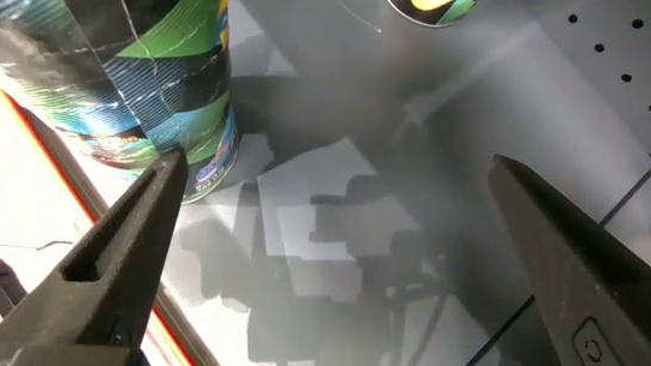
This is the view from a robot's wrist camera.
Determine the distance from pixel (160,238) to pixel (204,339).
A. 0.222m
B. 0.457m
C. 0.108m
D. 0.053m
C. 0.108m
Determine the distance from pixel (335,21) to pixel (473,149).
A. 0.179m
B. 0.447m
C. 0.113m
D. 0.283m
C. 0.113m
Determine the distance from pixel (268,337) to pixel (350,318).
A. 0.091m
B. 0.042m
B. 0.042m
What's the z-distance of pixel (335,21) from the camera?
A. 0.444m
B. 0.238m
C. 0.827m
B. 0.238m
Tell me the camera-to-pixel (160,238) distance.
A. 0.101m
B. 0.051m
A. 0.101m
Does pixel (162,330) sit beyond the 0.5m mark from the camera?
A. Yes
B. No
B. No
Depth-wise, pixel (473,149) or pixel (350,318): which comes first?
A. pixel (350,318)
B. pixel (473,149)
A. pixel (350,318)
